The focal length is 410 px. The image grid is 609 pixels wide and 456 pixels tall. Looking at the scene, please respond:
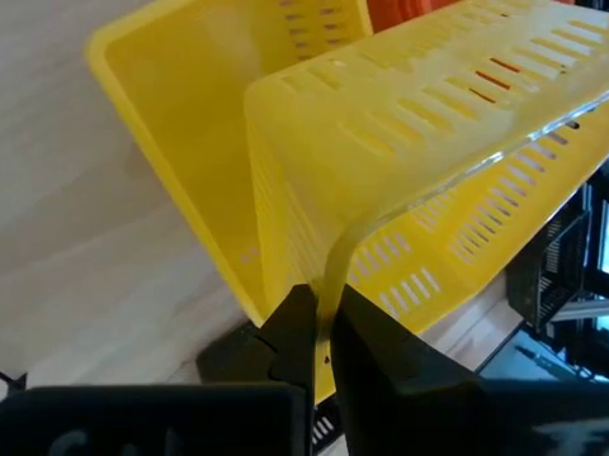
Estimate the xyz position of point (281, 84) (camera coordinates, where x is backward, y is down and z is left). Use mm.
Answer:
(-107, -38, 6)

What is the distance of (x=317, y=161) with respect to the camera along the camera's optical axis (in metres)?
0.09

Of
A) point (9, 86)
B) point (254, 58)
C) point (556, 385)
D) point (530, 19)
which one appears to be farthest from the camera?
point (254, 58)

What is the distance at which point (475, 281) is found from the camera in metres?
0.21

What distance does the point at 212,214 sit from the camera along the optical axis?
9.47 inches

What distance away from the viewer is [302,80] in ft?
0.35

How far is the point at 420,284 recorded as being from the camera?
21.3 cm

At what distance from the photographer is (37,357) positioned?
8.31 inches

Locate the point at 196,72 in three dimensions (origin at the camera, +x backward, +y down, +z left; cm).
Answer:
(-21.0, -8.0, 5.6)

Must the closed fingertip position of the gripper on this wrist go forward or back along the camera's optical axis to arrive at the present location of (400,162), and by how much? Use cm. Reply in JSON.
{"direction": "back", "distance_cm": 2.5}

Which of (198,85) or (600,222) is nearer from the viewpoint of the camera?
(198,85)

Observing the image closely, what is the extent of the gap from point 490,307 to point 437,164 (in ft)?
1.92

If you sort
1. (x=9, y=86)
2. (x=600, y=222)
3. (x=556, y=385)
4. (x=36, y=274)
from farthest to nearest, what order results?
(x=600, y=222)
(x=36, y=274)
(x=9, y=86)
(x=556, y=385)

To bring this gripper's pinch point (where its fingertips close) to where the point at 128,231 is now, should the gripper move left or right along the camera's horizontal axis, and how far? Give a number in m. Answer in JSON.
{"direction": "left", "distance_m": 0.099}

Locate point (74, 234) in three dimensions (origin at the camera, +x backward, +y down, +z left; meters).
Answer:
(-0.201, 0.004, 0.117)

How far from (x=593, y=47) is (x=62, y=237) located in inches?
8.71

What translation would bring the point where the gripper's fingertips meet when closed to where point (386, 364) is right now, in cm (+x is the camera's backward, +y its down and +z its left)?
(4.5, 0.1, -0.9)

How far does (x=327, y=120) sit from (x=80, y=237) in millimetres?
164

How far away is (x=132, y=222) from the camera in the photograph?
0.22 metres

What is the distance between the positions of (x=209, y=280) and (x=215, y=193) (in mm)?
95

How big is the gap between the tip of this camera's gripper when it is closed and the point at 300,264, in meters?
0.01

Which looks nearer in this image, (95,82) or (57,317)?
(95,82)

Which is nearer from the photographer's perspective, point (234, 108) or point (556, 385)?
point (556, 385)

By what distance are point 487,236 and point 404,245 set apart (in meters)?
0.04

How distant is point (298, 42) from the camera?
0.23m

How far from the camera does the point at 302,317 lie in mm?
84

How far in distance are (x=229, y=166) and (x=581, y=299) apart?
692 millimetres
